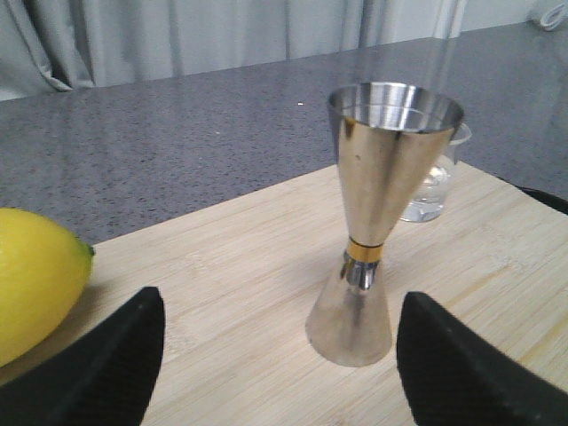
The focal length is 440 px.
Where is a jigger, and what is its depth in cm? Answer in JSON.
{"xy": [375, 157], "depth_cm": 14.0}
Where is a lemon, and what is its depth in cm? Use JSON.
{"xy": [46, 264], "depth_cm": 17.1}
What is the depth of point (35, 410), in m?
0.062
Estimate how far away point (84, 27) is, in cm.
50.4
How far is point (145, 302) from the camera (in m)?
0.099
